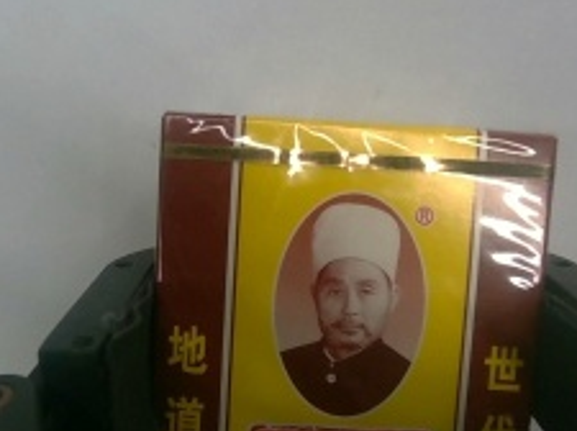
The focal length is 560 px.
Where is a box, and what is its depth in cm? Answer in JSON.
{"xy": [352, 370], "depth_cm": 7.9}
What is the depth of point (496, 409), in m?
0.080
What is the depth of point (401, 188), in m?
0.076
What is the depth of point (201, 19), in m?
0.111
